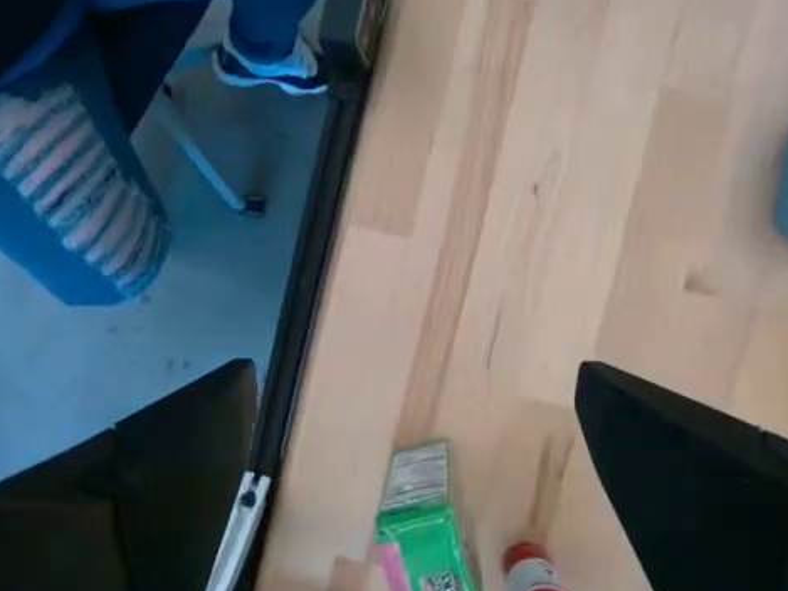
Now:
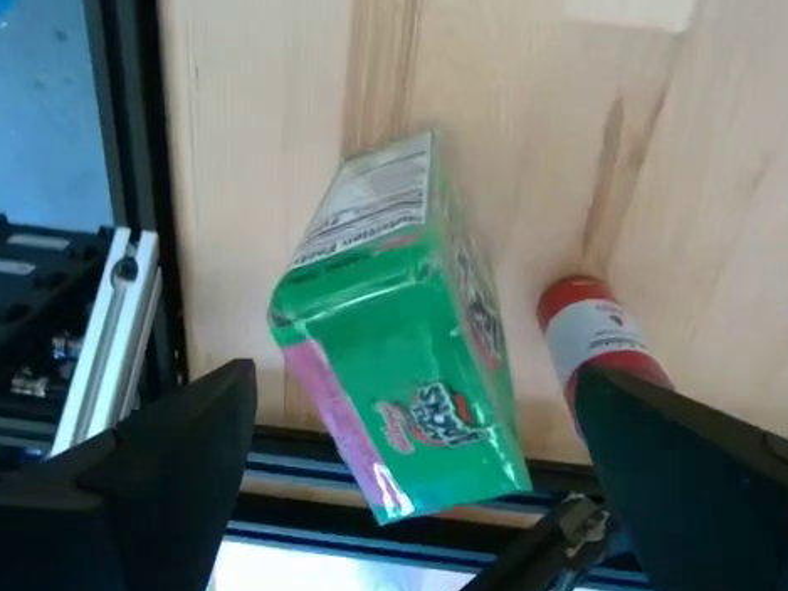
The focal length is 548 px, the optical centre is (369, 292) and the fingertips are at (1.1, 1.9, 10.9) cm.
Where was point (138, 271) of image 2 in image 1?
[255, 501]
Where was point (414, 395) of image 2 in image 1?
[438, 576]
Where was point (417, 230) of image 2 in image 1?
[443, 499]
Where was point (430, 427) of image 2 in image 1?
out of view
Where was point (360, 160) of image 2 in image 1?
[405, 453]
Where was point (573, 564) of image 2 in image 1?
out of view
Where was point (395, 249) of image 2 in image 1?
[433, 506]
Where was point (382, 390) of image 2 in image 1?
[423, 570]
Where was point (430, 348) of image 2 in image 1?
[447, 550]
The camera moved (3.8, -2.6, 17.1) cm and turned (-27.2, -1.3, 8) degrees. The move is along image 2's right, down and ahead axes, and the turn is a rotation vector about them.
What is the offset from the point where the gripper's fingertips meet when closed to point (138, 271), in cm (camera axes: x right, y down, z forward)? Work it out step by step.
Match in image 1: (255, 501)
Lens distortion: small
Without the rotation = (255, 501) rotated by (27.2, 1.3, -8) degrees = (286, 244)
Disparity in x = 286 − 138 = 148 px
Pixels from centre = 286 − 369 = -83 px
Depth = (focal length × move right − pixels from centre × move ahead) / disparity = (548 × 3.8 − (-83) × 17.1) / 148 = (2082.4 − (-1419.3)) / 148 = 3501.7 / 148 = 23.7 cm
Right of the camera = (x − centre x) × depth / focal length = (138 − 369) × 23.7 / 548 = -10.0 cm
Down from the camera = (y − centre y) × depth / focal length = (271 − 292) × 23.7 / 548 = -0.9 cm
Offset = (right, down, depth) − fingertips = (-10.0, -0.9, 23.7) − (1.1, 1.9, 10.9) = (-11.1, -2.8, 12.8) cm
Between the fingers? no
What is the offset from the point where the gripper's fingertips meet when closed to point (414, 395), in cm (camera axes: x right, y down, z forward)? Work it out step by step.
Match in image 1: (438, 576)
Lens distortion: small
Without the rotation = (438, 576) rotated by (27.2, 1.3, -8) degrees = (460, 284)
Disparity in y = 284 − 395 = -111 px
Pixels from centre = 284 − 292 = -8 px
Depth = (focal length × move down − pixels from centre × move ahead) / disparity = (548 × (-2.6) − (-8) × 17.1) / (-111) = (-1424.8 − (-136.8)) / (-111) = -1288 / (-111) = 11.6 cm
Right of the camera = (x − centre x) × depth / focal length = (414 − 369) × 11.6 / 548 = 1.0 cm
Down from the camera = (y − centre y) × depth / focal length = (395 − 292) × 11.6 / 548 = 2.2 cm
Offset = (right, down, depth) − fingertips = (1.0, 2.2, 11.6) − (1.1, 1.9, 10.9) = (-0.1, 0.3, 0.7) cm
Between the fingers? yes
